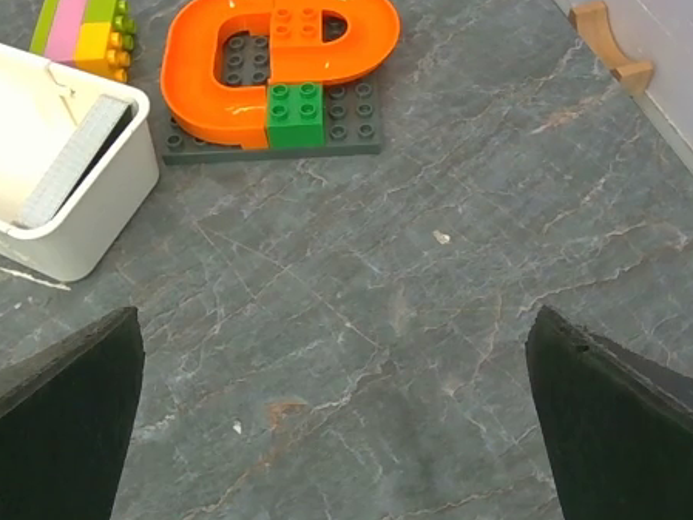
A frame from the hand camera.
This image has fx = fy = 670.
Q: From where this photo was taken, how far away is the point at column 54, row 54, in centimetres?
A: ~40.0 centimetres
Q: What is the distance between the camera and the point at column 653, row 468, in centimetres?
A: ~9.0 centimetres
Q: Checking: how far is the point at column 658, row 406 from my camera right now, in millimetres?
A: ~91 millimetres
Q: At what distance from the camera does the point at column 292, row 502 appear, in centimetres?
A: ~29.5 centimetres
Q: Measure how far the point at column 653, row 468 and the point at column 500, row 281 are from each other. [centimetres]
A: ~25.9 centimetres
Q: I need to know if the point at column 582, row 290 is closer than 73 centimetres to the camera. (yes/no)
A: yes
